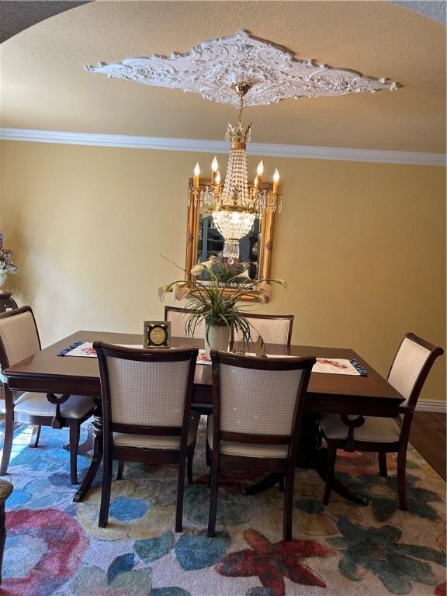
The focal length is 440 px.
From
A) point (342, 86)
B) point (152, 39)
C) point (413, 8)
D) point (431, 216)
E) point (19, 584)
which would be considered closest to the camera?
point (413, 8)

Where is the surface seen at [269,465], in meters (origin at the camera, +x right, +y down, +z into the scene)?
(0.23, 0.84, 2.23)

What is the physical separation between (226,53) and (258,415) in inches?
72.5

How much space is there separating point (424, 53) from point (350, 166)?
2.13 meters

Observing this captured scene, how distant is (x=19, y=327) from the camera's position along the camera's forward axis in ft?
9.47

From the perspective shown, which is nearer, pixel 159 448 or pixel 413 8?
pixel 413 8

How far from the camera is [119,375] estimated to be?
2152 mm

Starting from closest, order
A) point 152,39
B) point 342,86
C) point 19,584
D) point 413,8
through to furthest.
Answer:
point 413,8 → point 19,584 → point 152,39 → point 342,86

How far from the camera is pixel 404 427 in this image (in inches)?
101

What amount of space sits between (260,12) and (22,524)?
2.64 meters

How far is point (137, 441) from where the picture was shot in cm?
226

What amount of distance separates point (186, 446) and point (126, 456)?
310 mm

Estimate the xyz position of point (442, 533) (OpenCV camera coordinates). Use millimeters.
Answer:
(1168, 1255, 2363)

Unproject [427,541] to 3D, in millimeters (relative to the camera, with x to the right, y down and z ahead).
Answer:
(1056, 1256, 2291)

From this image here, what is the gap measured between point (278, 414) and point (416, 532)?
1.04m

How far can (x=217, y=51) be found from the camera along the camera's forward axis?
2.27 m

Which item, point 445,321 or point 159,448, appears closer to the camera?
point 159,448

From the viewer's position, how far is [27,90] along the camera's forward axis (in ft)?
10.2

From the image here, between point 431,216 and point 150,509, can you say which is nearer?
point 150,509

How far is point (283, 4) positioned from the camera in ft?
5.96

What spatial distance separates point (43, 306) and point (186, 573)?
3.25 metres

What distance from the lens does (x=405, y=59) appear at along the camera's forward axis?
2.25 metres

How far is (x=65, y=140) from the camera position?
4.35m
